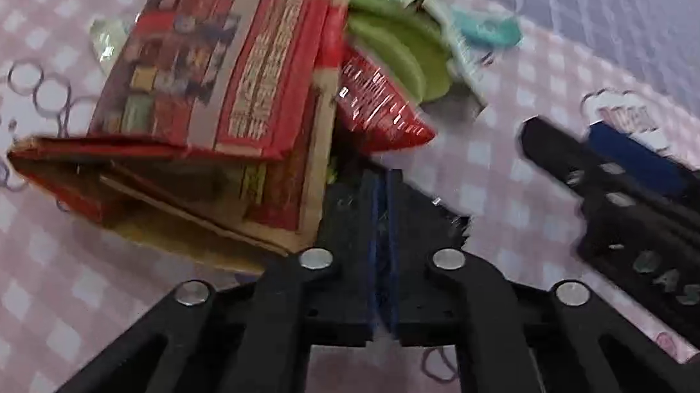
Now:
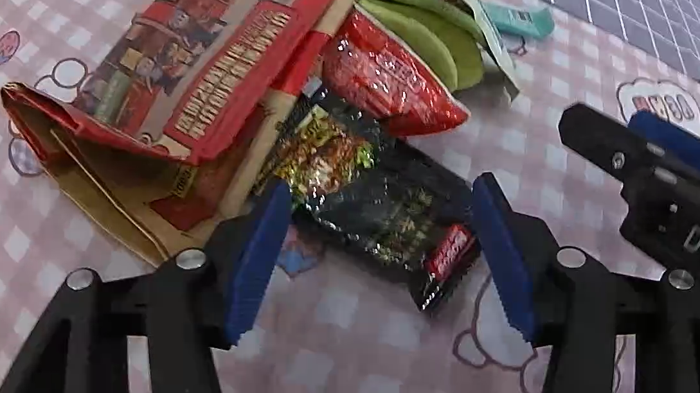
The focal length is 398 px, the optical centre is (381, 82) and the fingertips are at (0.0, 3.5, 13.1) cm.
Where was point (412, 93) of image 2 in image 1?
[377, 108]
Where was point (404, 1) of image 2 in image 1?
[370, 10]
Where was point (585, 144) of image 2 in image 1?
[545, 160]
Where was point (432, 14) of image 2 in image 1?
[398, 24]
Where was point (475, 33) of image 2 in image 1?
[443, 44]
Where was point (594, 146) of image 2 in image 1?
[554, 162]
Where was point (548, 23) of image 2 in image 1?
[515, 32]
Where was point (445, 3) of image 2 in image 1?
[413, 15]
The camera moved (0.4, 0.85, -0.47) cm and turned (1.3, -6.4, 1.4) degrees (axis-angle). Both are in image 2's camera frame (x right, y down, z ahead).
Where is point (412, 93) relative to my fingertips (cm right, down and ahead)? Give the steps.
Same point in image 1: (377, 108)
Lens distortion: small
With the camera's turn undone = (377, 108) rotated by (-1.3, 6.4, -1.4) degrees = (422, 117)
Disparity in y = 117 - 93 = 24 px
Pixels from centre = 117 - 82 = 35 px
Depth = (focal length × move down - pixels from centre × move ahead) / disparity = (398 × 0.85 - 35 × (-0.47)) / 24 = (338.3 - (-16.45)) / 24 = 354.75 / 24 = 14.8 cm
Right of the camera = (x - centre x) × depth / focal length = (412 - 381) × 14.8 / 398 = 1.2 cm
Down from the camera = (y - centre y) × depth / focal length = (93 - 82) × 14.8 / 398 = 0.4 cm
Offset = (right, down, depth) - fingertips = (1.2, 0.4, 14.8) - (0.0, 3.5, 13.1) = (1.2, -3.1, 1.7) cm
Would the fingertips close on that exact spot? no
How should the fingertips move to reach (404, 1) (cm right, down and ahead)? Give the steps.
Same point in image 1: (370, 10)
Lens distortion: small
With the camera's turn undone = (370, 10) rotated by (-1.3, 6.4, -1.4) degrees = (413, 19)
Disparity in y = 19 - 1 = 18 px
Pixels from centre = 19 - 82 = -63 px
Depth = (focal length × move down - pixels from centre × move ahead) / disparity = (398 × 0.85 - (-63) × (-0.47)) / 18 = (338.3 - 29.61) / 18 = 308.69 / 18 = 17.1 cm
Right of the camera = (x - centre x) × depth / focal length = (404 - 381) × 17.1 / 398 = 1.0 cm
Down from the camera = (y - centre y) × depth / focal length = (1 - 82) × 17.1 / 398 = -3.5 cm
Offset = (right, down, depth) - fingertips = (1.0, -3.5, 17.1) - (0.0, 3.5, 13.1) = (1.0, -7.0, 4.0) cm
Would the fingertips close on that exact spot? no
